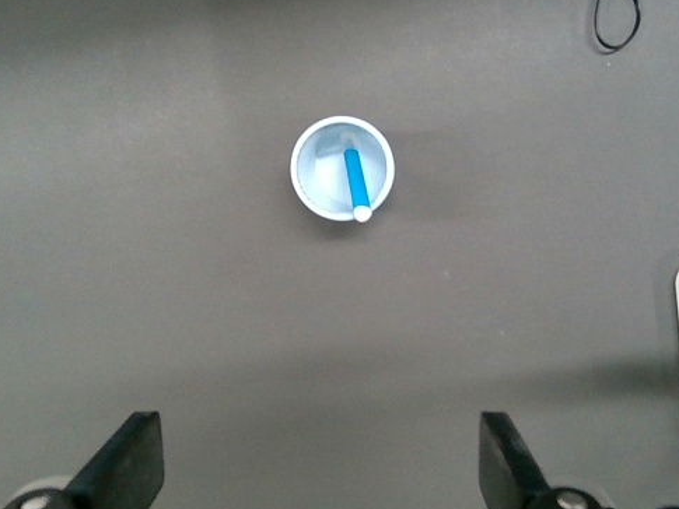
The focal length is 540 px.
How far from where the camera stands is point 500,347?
581mm

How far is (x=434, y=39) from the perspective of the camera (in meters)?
0.537

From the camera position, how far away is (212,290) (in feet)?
2.009

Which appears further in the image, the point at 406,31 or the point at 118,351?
the point at 118,351

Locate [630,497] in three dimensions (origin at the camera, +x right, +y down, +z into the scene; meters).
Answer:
(0.319, 0.266, 0.591)

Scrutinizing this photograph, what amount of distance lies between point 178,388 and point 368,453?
0.233 meters

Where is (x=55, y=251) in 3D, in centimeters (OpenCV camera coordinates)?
(-33.0, -0.4, 62.9)

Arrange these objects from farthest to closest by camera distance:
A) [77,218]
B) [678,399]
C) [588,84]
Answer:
1. [77,218]
2. [678,399]
3. [588,84]

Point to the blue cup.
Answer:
[342, 171]

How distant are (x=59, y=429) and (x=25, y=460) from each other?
2.61 inches

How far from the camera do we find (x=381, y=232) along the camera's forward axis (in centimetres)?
57.7

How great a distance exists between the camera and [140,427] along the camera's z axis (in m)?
0.140

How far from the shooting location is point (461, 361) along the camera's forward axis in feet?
1.934

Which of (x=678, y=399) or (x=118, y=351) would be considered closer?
(x=678, y=399)

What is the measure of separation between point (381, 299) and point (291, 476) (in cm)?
23.8

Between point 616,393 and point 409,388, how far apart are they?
22.0 cm

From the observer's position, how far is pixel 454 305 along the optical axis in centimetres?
58.0

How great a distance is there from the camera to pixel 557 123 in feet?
1.758
